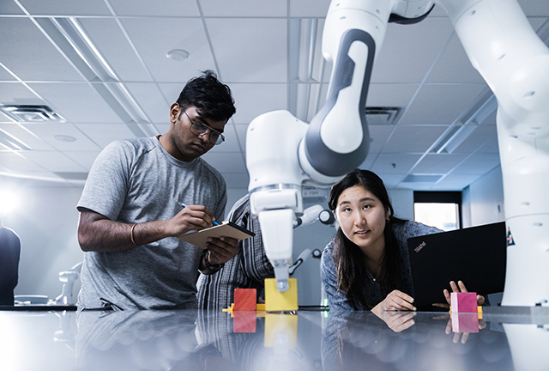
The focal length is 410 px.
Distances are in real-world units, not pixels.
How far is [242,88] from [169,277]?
107 inches

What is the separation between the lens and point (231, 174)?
6.19 metres

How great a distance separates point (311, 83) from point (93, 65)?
1.83 meters

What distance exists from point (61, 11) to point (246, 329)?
2.94m

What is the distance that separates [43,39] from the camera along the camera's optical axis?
3045 millimetres

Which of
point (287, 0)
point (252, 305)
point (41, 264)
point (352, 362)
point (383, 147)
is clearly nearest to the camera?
point (352, 362)

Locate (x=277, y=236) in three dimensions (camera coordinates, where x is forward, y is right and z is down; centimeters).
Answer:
(42, 0, 5)

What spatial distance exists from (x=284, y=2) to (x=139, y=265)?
2.07 meters

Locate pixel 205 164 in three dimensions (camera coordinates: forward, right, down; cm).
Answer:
(149, -25, -8)

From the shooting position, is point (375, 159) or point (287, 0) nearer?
point (287, 0)

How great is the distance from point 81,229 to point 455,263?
3.35ft

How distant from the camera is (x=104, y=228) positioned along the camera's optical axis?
110 cm

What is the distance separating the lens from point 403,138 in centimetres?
475

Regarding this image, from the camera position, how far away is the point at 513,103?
0.51m

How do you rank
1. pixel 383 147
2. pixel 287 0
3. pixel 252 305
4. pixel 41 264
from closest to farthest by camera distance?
pixel 252 305 < pixel 287 0 < pixel 383 147 < pixel 41 264

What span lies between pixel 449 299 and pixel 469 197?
243 inches

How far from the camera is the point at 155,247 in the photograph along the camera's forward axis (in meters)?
1.24

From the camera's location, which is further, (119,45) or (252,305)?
(119,45)

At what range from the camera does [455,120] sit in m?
4.30

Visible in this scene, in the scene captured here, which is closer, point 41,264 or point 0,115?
point 0,115

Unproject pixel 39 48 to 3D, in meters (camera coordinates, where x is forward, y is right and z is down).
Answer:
(3.14, -1.78, -1.04)

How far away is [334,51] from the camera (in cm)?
45

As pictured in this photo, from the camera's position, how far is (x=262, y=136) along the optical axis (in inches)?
17.5
